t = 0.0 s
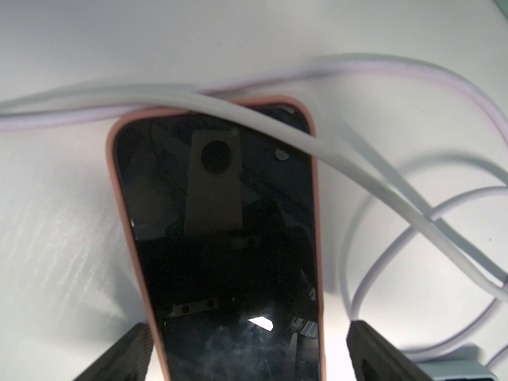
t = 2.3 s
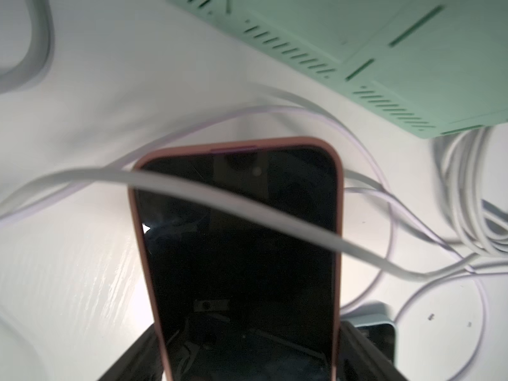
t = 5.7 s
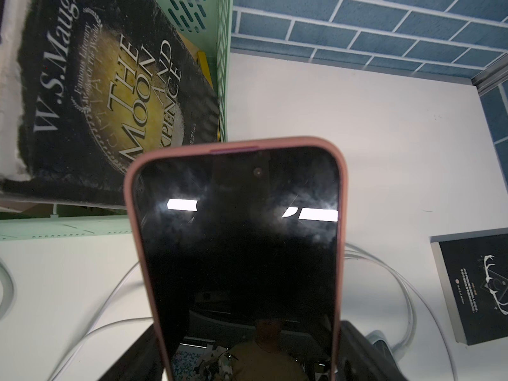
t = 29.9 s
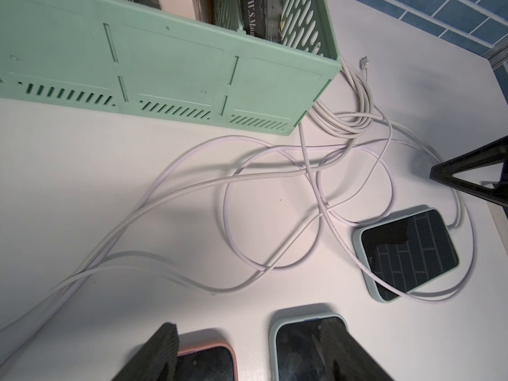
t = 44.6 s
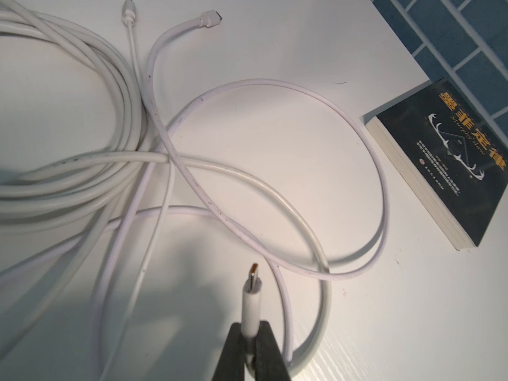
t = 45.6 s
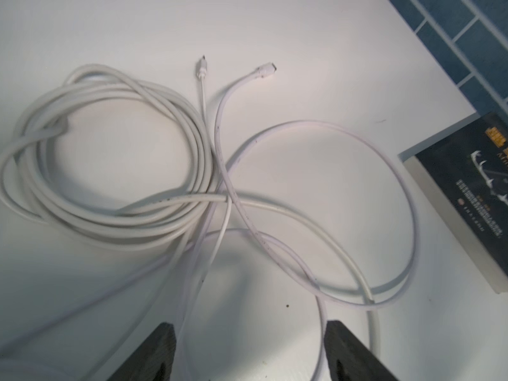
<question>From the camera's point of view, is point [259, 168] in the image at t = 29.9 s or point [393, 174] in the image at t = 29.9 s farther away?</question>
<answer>point [393, 174] in the image at t = 29.9 s</answer>
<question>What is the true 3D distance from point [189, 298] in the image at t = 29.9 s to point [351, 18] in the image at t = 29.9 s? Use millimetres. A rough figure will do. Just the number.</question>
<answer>462</answer>
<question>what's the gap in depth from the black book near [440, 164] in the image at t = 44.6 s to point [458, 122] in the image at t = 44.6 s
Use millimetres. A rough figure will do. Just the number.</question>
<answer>52</answer>
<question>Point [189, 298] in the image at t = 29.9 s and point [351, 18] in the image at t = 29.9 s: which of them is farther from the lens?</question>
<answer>point [351, 18] in the image at t = 29.9 s</answer>
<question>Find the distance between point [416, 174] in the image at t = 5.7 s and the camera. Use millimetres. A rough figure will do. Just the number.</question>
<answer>400</answer>
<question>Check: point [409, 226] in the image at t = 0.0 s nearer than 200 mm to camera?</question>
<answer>yes</answer>
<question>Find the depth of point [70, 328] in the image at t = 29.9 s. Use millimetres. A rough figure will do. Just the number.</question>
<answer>132</answer>
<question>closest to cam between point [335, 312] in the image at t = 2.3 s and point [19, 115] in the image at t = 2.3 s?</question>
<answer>point [335, 312] in the image at t = 2.3 s</answer>
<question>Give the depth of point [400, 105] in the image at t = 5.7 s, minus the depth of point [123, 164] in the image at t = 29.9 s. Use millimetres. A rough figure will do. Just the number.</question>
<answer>262</answer>
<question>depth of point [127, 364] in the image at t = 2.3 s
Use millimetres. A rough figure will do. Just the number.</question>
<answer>64</answer>
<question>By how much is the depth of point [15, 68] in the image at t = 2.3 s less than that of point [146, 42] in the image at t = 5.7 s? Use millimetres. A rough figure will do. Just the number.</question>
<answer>39</answer>
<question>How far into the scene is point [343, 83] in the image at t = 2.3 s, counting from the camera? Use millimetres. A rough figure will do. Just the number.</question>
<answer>139</answer>
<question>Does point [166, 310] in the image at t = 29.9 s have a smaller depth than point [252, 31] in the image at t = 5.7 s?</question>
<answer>yes</answer>
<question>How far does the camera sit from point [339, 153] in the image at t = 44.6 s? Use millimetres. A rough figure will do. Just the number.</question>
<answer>196</answer>
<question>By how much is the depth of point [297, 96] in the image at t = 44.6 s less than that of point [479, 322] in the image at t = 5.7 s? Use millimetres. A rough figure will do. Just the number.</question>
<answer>125</answer>
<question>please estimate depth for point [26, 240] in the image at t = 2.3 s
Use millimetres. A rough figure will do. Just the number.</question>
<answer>130</answer>
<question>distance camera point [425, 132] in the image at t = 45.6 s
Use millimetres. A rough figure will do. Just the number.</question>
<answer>264</answer>
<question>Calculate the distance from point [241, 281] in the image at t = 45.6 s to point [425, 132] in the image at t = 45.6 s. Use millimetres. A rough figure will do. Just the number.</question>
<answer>277</answer>
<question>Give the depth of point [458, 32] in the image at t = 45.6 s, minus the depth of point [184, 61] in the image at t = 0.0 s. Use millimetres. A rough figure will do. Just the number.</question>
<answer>282</answer>
